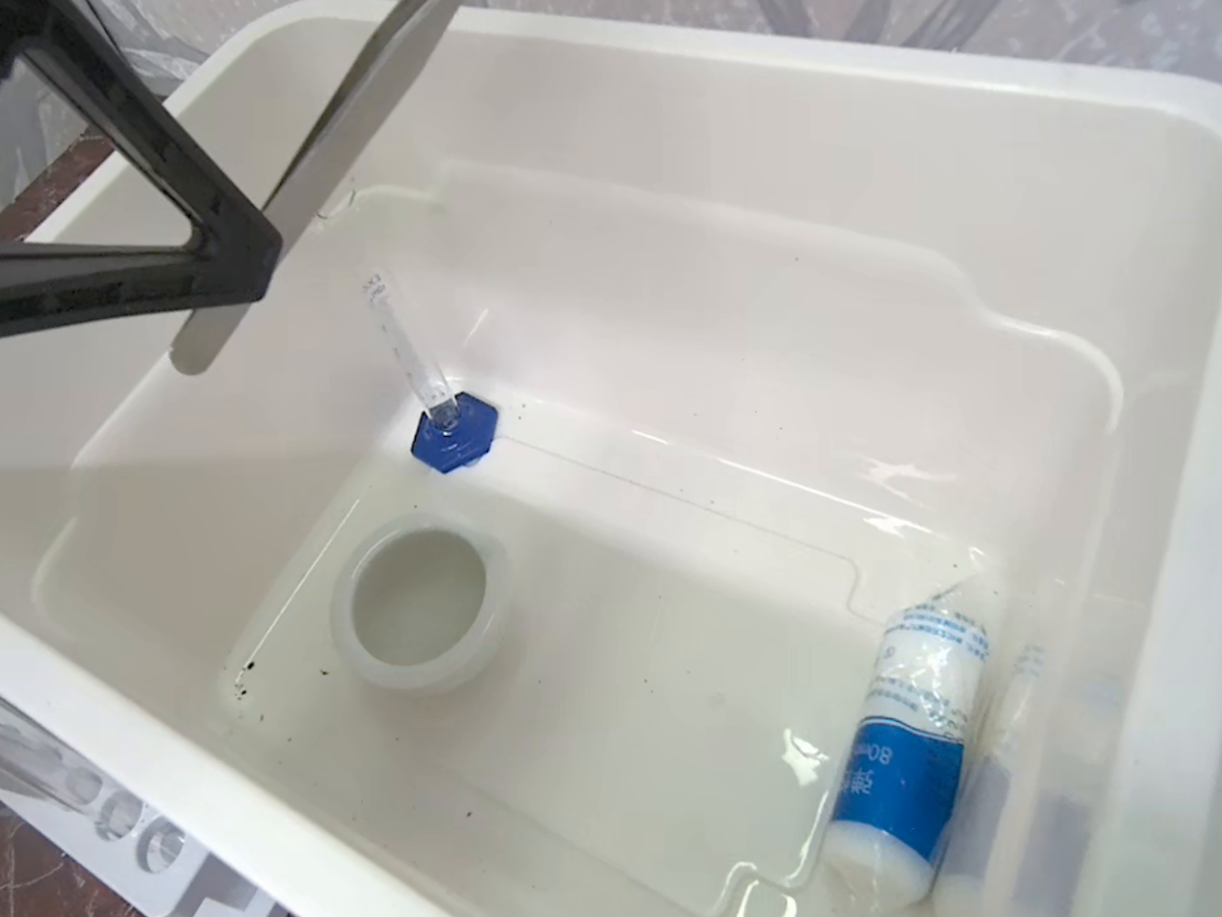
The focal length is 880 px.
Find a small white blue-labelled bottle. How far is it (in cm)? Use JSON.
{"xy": [915, 718], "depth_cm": 28.0}
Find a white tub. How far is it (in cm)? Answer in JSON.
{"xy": [872, 315], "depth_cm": 28.7}
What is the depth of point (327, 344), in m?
0.384
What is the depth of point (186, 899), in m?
0.289
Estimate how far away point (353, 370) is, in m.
0.402
